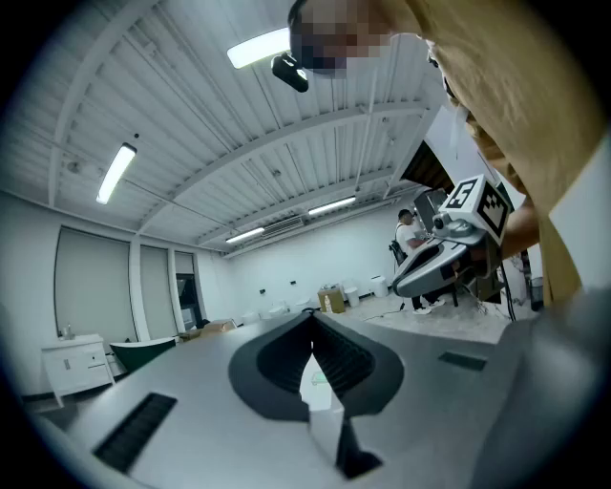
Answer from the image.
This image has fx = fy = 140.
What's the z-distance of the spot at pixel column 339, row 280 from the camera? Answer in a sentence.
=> From the viewpoint of this photo, the spot at pixel column 339, row 280 is 13.8 ft away.
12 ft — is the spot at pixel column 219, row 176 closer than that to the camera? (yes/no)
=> Yes
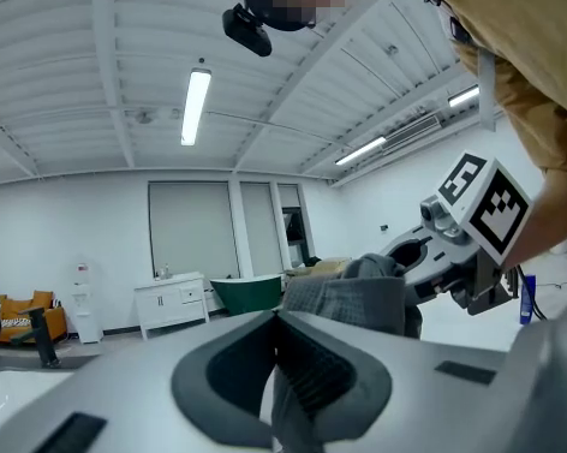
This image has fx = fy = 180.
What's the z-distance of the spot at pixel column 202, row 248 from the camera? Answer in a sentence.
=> From the viewpoint of this photo, the spot at pixel column 202, row 248 is 10.2 ft away.
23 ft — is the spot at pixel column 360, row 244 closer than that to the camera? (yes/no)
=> Yes
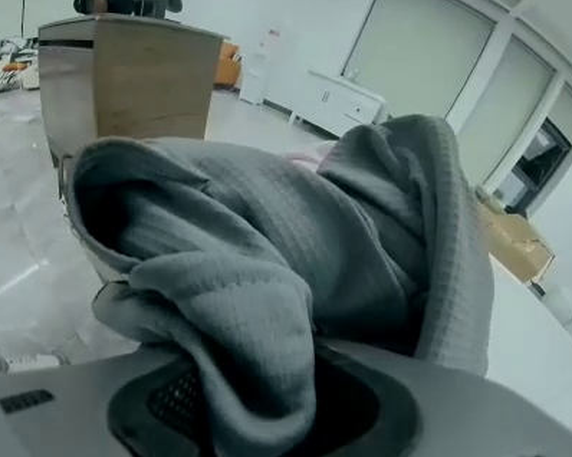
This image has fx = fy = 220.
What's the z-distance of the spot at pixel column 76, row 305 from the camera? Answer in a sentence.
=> From the viewpoint of this photo, the spot at pixel column 76, row 305 is 1.8 ft away.
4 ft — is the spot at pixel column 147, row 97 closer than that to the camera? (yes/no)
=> Yes
